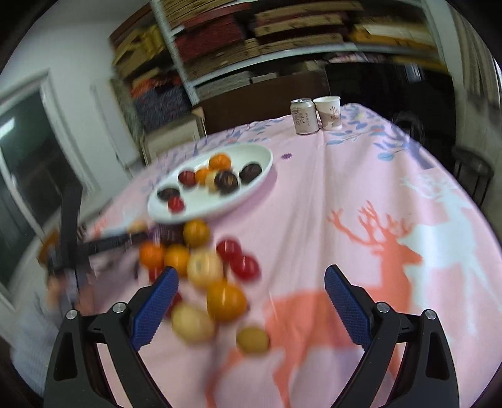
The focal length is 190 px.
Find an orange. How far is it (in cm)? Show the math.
Pixel: (220, 162)
Edges: (209, 161), (231, 161)
Apparent size = 231 − 209 = 22 px
Actual size ≈ 4.5 cm
Distance = focal length × actual size / apparent size = 190 × 4.5 / 22 = 38.9 cm
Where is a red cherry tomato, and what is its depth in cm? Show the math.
Pixel: (244, 266)
Edges: (234, 273), (257, 261)
Apparent size = √((257 − 234)² + (273 − 261)²) = 26 px
Actual size ≈ 2.6 cm
Distance = focal length × actual size / apparent size = 190 × 2.6 / 26 = 19.0 cm
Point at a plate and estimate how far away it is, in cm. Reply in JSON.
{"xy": [201, 203], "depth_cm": 32.8}
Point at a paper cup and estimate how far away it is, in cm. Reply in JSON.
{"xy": [326, 105], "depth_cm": 39.4}
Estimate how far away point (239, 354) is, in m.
0.132
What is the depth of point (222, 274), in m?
0.195
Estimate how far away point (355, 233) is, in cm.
18.7
